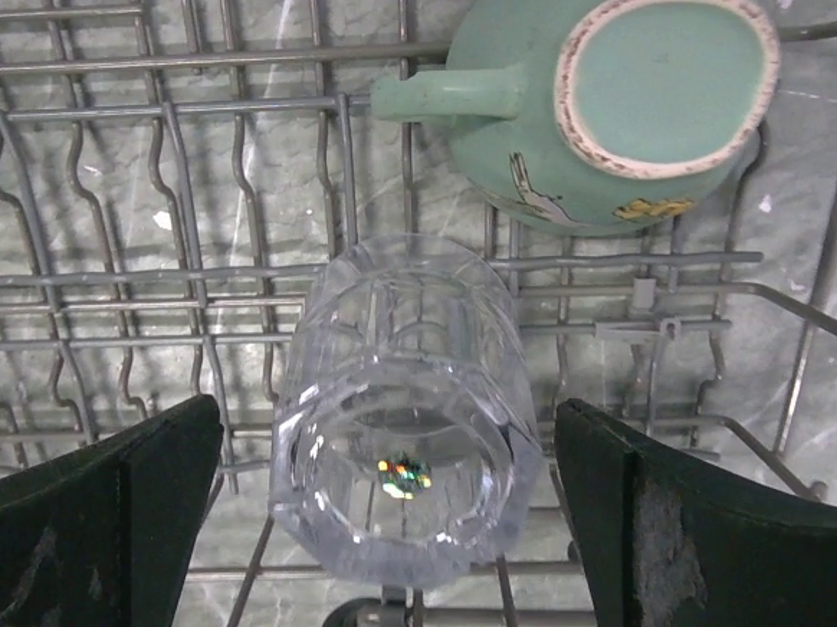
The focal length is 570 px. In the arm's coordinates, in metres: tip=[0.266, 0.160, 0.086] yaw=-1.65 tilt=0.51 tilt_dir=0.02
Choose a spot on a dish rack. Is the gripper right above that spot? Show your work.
Dish rack: at (76, 322)
Going straight down, the gripper lands at: (397, 404)
Error right in the image ≈ -0.138 m
Error up in the image ≈ -0.009 m, ignoring height (the point only appears above the landing spot because of the viewpoint)
Image right, in the arm's axes = (cos(yaw), sin(yaw)) = (cos(-1.65), sin(-1.65)) = (-0.079, -0.997)
Image up, in the arm's axes = (-sin(yaw), cos(yaw)) = (0.997, -0.079)
Move = error right × image right + error up × image up = -0.138 × (-0.079, -0.997) + (-0.009) × (0.997, -0.079) = (0.002, 0.138) m
Target = tip + move = (0.266, 0.160) + (0.002, 0.138) = (0.268, 0.298) m
Distance to move = √(0.002² + 0.138²) = 0.138 m
Lined up (within 0.02 m)? 0.138 ≥ 0.02, so no
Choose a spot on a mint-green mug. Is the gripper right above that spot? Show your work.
Mint-green mug: at (597, 115)
Going straight down, the gripper lands at: (397, 404)
Error right in the image ≈ 0.046 m
Error up in the image ≈ 0.071 m
Image right, in the arm's axes = (cos(yaw), sin(yaw)) = (cos(-1.65), sin(-1.65)) = (-0.079, -0.997)
Image up, in the arm's axes = (-sin(yaw), cos(yaw)) = (0.997, -0.079)
Move = error right × image right + error up × image up = 0.046 × (-0.079, -0.997) + 0.071 × (0.997, -0.079) = (0.067, -0.051) m
Target = tip + move = (0.266, 0.160) + (0.067, -0.051) = (0.333, 0.109) m
Distance to move = √(0.067² + (-0.051)²) = 0.084 m
Lined up (within 0.02 m)? 0.084 ≥ 0.02, so no
